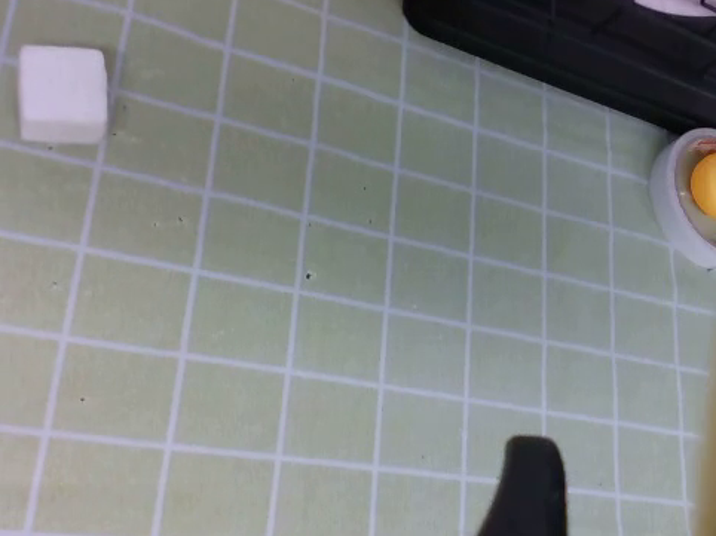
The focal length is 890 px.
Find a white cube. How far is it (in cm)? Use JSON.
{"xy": [64, 94], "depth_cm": 39.6}
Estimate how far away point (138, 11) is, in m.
0.460
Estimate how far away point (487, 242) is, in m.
0.518
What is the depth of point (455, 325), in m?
0.488
